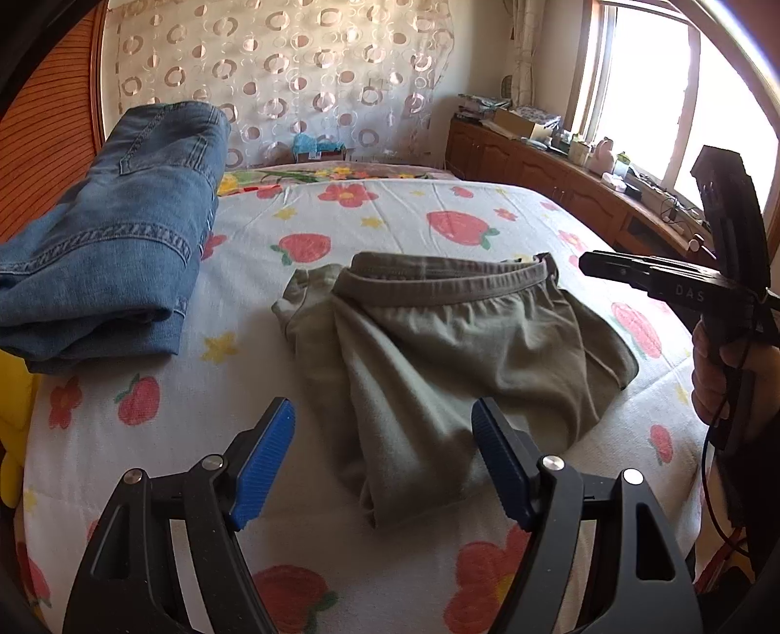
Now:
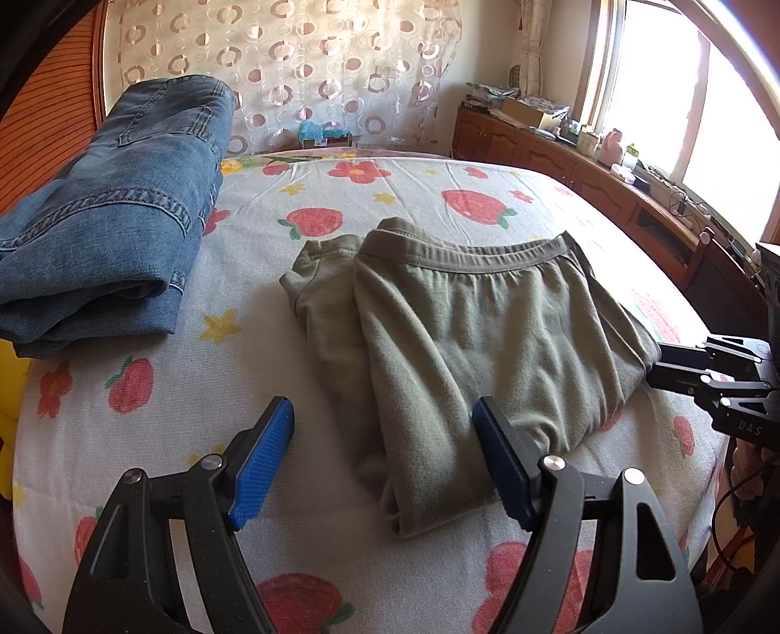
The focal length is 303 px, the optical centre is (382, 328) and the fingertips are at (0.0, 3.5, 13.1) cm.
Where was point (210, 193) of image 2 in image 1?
[207, 220]
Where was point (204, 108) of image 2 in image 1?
[200, 137]
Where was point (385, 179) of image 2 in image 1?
[372, 203]
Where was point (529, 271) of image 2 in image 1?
[506, 298]
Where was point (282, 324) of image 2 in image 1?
[275, 346]
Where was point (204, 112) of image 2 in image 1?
[200, 143]
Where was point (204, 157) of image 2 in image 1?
[201, 189]
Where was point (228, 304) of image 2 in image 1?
[227, 326]
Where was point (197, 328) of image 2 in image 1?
[199, 349]
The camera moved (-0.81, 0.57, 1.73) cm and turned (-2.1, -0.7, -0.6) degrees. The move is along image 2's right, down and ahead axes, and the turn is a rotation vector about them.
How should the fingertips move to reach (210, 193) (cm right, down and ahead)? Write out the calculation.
Match in image 1: (207, 220)
Lens distortion: too large to triangulate
Depth by eye ≈ 19.3 cm
Right of the camera ≈ -13.6 cm
Down from the camera ≈ -10.6 cm
From the fingertips = (right, down, depth) − fingertips = (-13.6, -10.6, 19.3) − (0.0, 3.5, 13.1) = (-13.6, -14.1, 6.2) cm
Would closing now pinch that exact spot? no
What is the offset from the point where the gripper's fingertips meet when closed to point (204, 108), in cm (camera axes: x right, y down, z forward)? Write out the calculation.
Match in image 1: (200, 137)
Lens distortion: too large to triangulate
Depth by eye ≈ 15.4 cm
Right of the camera ≈ -13.6 cm
Down from the camera ≈ -16.8 cm
From the fingertips = (right, down, depth) − fingertips = (-13.6, -16.8, 15.4) − (0.0, 3.5, 13.1) = (-13.6, -20.3, 2.3) cm
Would closing now pinch that exact spot? no
